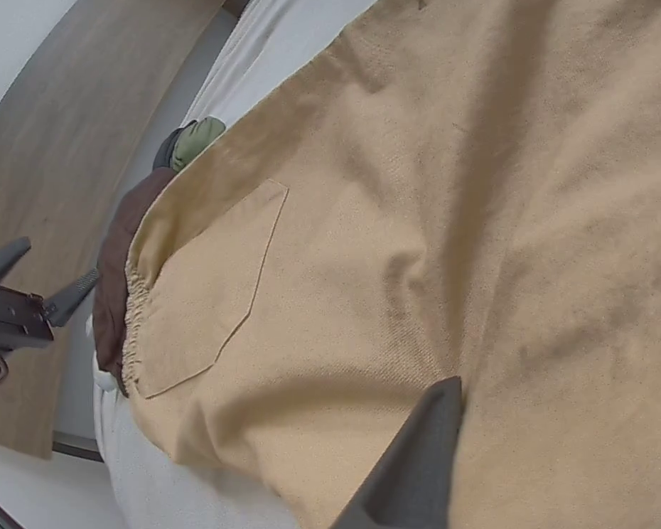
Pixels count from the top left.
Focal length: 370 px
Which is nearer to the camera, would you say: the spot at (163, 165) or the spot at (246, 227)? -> The spot at (246, 227) sits closer.
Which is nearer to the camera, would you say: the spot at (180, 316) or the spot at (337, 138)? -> The spot at (337, 138) sits closer.
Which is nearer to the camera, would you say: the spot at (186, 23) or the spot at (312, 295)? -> The spot at (312, 295) sits closer.
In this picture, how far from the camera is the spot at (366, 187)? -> It's roughly 183 millimeters from the lens.
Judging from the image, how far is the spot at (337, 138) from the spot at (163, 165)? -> Approximately 461 millimeters.
